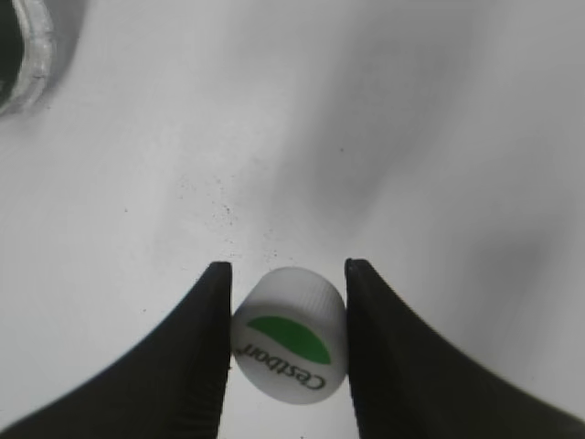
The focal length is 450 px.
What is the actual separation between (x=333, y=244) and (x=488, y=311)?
64 millimetres

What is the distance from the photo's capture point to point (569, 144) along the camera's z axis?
15.6cm

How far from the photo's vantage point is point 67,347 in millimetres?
189

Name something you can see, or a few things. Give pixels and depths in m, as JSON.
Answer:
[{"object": "cap", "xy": [289, 335], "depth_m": 0.109}]

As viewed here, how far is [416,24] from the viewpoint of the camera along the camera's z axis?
5.95 inches

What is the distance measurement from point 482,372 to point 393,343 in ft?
0.048

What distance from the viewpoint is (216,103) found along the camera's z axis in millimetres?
162

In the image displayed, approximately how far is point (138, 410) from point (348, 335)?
60 mm

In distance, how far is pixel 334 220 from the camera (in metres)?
0.168

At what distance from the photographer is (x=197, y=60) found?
0.522 ft

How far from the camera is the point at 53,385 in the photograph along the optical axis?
194 millimetres

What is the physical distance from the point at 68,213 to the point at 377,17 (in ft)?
0.444

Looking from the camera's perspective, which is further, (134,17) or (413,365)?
(134,17)

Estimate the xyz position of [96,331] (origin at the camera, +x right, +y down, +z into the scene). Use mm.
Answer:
(-82, 53, 186)

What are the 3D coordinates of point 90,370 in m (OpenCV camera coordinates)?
(-0.086, 0.071, 0.191)

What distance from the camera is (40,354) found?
0.624 feet

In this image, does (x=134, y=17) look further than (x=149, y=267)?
No
